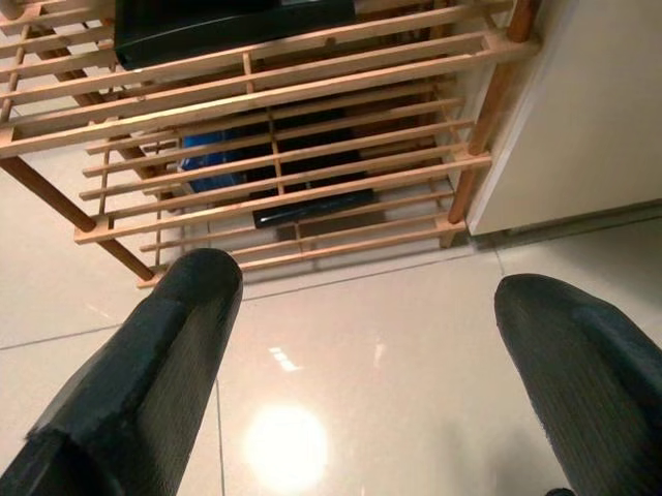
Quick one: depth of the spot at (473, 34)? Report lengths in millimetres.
About 408 millimetres
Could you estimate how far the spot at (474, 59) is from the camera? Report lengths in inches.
About 15.6 inches
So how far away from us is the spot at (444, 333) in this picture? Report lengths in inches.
About 28.6 inches
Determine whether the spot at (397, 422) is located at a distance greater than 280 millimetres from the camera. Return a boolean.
True
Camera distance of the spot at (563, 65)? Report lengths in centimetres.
About 39.8 centimetres
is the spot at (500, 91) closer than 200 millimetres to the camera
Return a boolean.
False
